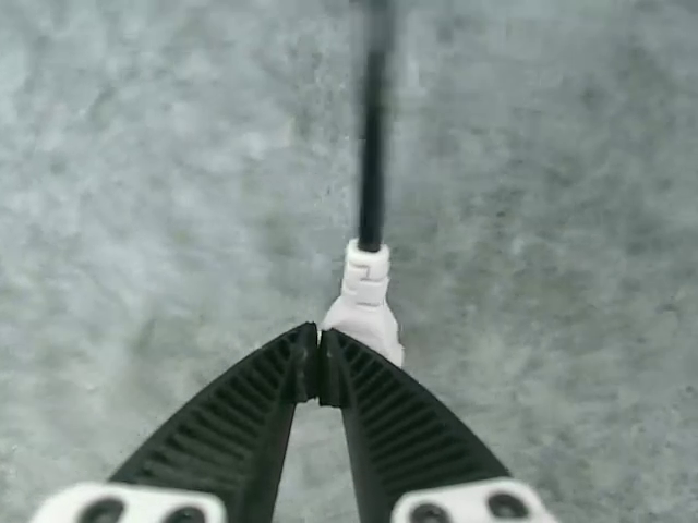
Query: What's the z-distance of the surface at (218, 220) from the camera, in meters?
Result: about 0.124 m
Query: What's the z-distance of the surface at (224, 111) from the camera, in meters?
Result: about 0.117 m
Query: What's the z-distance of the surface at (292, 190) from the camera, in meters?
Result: about 0.123 m
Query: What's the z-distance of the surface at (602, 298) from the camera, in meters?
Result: about 0.138 m
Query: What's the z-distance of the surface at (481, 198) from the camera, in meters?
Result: about 0.126 m
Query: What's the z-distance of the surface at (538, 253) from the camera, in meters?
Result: about 0.132 m
